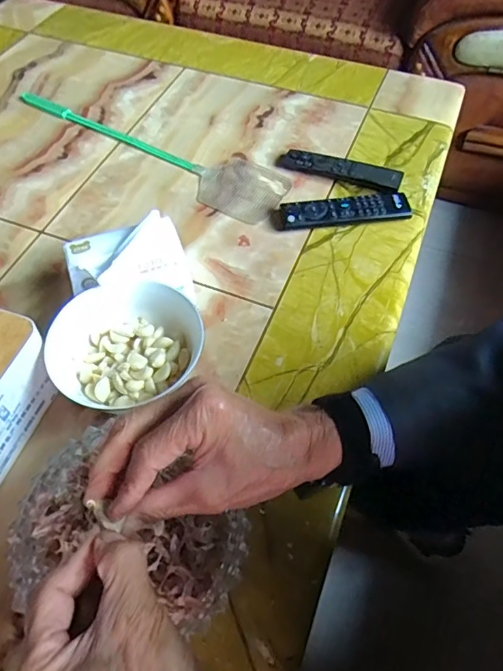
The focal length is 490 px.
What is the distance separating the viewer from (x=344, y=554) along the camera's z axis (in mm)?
835

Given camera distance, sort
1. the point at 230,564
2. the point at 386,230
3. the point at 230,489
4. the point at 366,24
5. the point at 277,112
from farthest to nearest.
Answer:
the point at 366,24
the point at 277,112
the point at 386,230
the point at 230,564
the point at 230,489

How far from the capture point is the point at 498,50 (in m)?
1.024

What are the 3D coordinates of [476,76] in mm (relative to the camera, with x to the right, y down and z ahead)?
(490, -564, 1075)

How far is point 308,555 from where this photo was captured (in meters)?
0.419

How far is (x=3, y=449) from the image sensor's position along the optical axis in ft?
1.443

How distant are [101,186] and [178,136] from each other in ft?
0.475

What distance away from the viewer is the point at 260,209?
2.115 feet

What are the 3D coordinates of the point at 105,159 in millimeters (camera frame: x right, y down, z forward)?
(-207, -249, 702)

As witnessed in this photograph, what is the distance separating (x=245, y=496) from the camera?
300 millimetres

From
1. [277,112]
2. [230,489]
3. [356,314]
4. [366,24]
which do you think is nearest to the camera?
[230,489]

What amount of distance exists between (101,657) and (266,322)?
1.196ft

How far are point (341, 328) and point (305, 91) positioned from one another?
479mm

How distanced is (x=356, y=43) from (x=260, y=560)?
1120 mm

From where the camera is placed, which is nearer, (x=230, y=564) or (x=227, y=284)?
(x=230, y=564)

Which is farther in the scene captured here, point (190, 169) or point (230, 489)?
point (190, 169)

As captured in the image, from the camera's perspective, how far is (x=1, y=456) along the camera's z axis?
0.437 meters

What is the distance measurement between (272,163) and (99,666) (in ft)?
2.012

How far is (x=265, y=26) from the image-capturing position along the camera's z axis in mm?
1152

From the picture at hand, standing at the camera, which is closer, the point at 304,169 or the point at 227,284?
the point at 227,284

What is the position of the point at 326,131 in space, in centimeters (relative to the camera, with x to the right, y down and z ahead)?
(11.2, -30.8, 74.5)

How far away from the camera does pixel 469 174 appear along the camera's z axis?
126.3 centimetres

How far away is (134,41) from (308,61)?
1.100 ft
